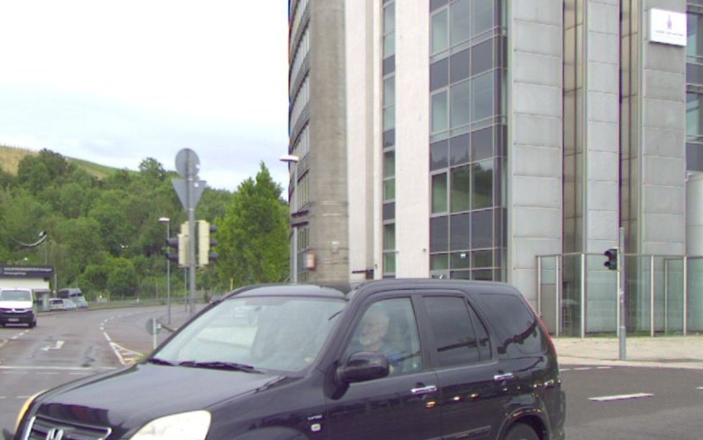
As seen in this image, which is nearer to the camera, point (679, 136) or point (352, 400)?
point (352, 400)

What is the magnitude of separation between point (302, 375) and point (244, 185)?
4049 centimetres

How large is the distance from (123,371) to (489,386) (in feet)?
8.02

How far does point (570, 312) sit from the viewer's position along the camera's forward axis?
119 ft

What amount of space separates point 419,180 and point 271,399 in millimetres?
35430

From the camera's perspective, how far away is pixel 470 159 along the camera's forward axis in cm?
3677

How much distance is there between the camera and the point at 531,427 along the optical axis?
6.12 meters

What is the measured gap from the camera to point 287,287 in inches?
215

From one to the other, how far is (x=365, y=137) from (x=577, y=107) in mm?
12621

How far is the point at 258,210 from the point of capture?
145 ft

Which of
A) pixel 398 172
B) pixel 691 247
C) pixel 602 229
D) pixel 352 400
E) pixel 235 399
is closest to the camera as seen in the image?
pixel 235 399

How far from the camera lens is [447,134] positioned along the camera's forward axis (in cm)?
3790

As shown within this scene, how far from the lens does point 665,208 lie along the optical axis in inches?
1476

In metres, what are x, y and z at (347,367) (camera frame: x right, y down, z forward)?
(-0.03, 0.79, 4.60)

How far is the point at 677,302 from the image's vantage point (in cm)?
3768

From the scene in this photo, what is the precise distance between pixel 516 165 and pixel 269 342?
92.0 feet

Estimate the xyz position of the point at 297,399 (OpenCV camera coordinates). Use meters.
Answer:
(-0.28, 0.90, 4.25)

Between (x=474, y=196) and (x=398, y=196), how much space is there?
531cm

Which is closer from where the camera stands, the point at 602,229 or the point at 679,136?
the point at 602,229

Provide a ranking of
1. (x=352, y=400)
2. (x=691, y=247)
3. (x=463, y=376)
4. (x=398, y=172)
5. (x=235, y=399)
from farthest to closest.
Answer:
(x=398, y=172) → (x=691, y=247) → (x=463, y=376) → (x=352, y=400) → (x=235, y=399)

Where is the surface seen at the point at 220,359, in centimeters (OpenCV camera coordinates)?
(-80, 82, 496)

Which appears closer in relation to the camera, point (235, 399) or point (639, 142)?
point (235, 399)

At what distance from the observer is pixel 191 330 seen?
18.7 feet
